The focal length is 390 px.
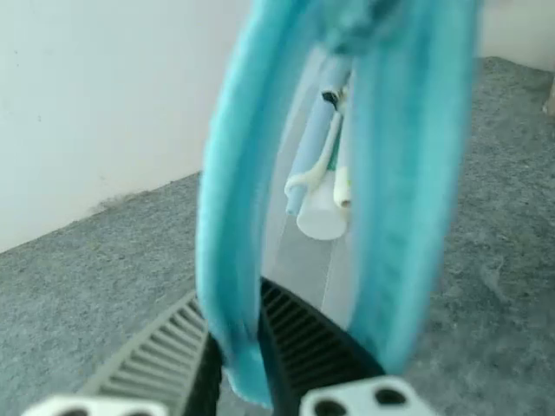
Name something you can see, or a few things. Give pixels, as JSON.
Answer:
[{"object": "stationery", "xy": [320, 172]}]

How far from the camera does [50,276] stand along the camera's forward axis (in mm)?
361

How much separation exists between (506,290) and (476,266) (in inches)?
1.05

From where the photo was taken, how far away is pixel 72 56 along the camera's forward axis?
1.243ft

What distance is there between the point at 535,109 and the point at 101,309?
0.506 metres

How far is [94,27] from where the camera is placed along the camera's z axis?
377 millimetres

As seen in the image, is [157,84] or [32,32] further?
[157,84]

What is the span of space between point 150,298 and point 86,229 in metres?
0.139

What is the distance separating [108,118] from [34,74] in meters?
0.077

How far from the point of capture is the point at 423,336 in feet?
0.851

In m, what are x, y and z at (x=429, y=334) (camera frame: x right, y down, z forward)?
(0.101, 0.082, 0.260)

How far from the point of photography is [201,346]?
0.090m

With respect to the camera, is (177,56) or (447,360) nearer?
(447,360)

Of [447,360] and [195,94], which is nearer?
[447,360]

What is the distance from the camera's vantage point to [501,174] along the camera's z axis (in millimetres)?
374

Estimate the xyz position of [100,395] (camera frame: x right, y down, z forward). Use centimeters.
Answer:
(-3.4, 3.5, 7.5)

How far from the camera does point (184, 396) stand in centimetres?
7.6

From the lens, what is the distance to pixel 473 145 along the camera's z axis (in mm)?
419
